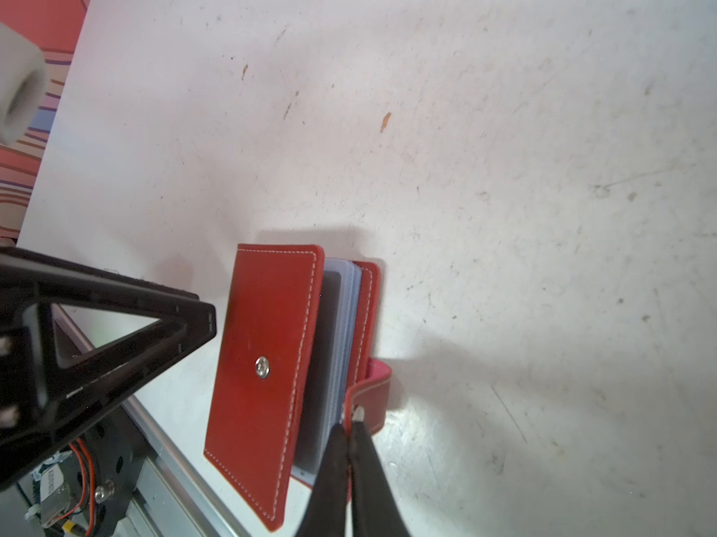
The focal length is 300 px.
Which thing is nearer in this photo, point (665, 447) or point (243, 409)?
point (665, 447)

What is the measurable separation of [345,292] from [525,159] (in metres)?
0.09

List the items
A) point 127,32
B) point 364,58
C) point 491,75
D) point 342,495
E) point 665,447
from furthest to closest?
point 127,32
point 364,58
point 491,75
point 665,447
point 342,495

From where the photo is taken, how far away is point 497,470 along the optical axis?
0.11 m

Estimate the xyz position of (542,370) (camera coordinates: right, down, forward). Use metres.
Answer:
(0.066, 0.035, 0.112)

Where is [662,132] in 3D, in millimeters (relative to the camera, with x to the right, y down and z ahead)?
(102, -43, 107)

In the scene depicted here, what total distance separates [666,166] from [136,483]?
0.32 metres

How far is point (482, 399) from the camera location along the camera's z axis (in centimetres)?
11.9

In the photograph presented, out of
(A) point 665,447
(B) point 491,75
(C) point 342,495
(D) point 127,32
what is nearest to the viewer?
(C) point 342,495

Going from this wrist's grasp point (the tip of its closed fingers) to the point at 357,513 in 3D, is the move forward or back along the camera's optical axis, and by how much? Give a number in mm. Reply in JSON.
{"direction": "back", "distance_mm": 33}

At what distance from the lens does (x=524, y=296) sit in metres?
0.12

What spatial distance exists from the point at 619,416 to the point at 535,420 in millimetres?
24

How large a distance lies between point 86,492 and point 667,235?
1.141ft

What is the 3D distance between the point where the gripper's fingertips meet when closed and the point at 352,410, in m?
0.009

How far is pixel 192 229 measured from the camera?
0.688ft

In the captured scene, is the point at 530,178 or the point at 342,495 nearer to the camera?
the point at 342,495

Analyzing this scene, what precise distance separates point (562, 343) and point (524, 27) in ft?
0.40

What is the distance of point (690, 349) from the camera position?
0.10 m

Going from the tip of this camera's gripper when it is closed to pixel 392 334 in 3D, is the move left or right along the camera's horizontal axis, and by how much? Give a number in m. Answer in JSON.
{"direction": "right", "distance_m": 0.020}

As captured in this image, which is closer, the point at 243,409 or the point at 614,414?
the point at 614,414

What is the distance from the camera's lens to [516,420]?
113 millimetres

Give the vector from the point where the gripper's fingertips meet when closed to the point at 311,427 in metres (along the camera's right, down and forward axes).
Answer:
(-0.014, 0.012, 0.031)

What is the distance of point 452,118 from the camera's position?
13.8cm

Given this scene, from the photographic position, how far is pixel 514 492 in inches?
4.36

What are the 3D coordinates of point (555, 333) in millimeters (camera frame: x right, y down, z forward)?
(70, 22, 112)

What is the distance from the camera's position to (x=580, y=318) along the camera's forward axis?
0.11 m

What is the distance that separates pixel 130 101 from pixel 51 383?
0.905 ft
